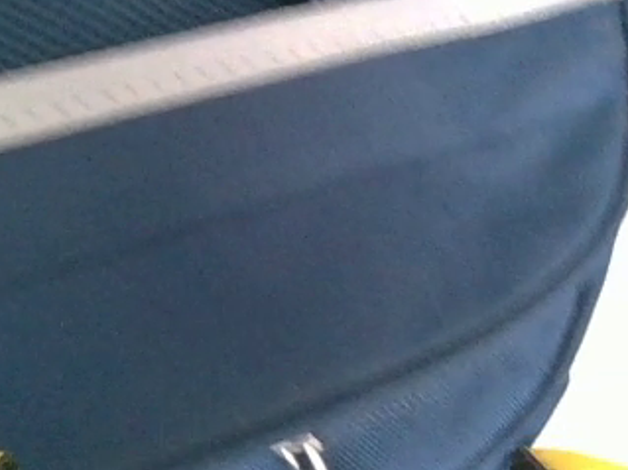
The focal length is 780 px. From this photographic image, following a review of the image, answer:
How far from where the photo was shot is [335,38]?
0.13 m

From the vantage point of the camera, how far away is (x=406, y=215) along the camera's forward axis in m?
0.14

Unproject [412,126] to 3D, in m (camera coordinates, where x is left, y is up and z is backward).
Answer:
(-0.017, 0.019, -0.136)

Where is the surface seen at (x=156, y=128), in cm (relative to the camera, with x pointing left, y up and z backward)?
(2.4, 1.6, -11.6)

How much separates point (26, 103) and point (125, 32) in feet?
0.06

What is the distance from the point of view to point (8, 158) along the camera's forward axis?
0.351 ft

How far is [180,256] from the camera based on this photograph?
122 mm

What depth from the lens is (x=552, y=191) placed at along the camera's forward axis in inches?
6.03

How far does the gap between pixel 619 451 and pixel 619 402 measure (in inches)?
0.73

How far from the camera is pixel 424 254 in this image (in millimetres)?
143

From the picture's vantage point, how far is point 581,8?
0.15 m

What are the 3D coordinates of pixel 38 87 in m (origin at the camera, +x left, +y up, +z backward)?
(0.040, 0.021, -0.107)

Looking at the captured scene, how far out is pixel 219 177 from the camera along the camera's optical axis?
0.12 meters

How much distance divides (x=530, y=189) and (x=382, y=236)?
3.3 cm

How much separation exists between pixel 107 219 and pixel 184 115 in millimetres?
20

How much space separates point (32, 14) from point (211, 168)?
3.5cm

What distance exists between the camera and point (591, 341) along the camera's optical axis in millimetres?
296

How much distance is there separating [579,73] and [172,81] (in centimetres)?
8.0
